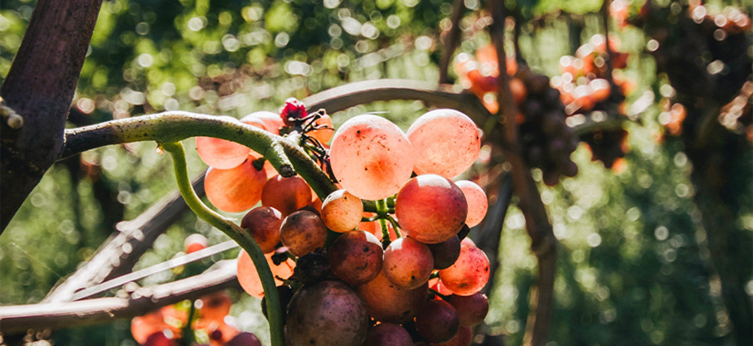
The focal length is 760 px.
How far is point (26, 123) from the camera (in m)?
0.125
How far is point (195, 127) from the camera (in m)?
0.142
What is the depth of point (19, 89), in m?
0.127
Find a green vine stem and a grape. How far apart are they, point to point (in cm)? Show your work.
Green vine stem: at (201, 126), depth ≈ 14.3 cm
Grape: at (371, 157), depth ≈ 15.2 cm
Gap in the image plane ≈ 3.2 cm
Depth gap = 15.2 - 14.3 = 0.9 cm
Distance = √(gap in the image plane² + depth gap²) = √(3.2² + 0.9²) = 3.3 cm
